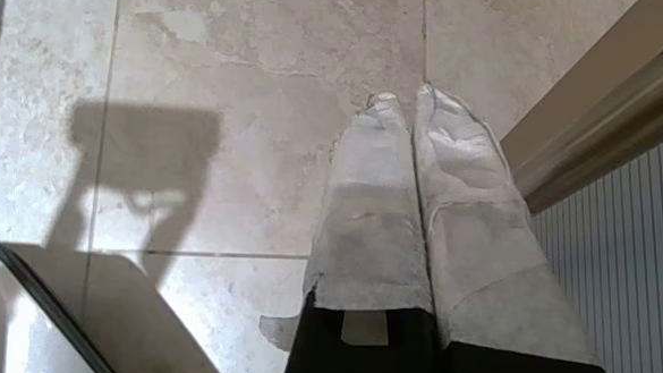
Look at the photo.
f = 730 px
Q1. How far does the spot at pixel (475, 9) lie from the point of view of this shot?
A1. 814 mm

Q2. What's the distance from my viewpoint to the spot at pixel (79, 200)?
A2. 746 mm

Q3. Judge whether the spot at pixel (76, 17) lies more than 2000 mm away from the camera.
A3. no

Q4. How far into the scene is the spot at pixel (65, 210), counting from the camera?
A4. 743 mm

